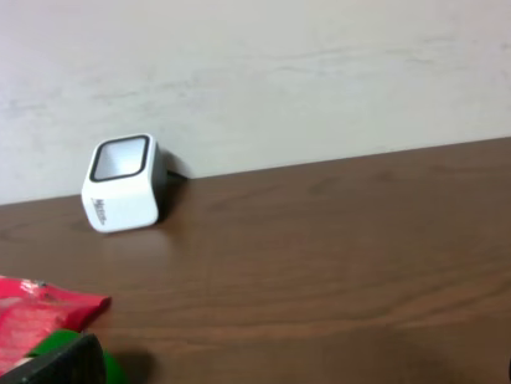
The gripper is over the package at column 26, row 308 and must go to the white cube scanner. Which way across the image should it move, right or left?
right
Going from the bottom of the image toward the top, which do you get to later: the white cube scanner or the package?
the white cube scanner
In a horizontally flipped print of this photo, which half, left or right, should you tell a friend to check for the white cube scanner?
right
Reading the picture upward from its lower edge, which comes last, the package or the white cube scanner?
the white cube scanner
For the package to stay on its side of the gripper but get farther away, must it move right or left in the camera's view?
left
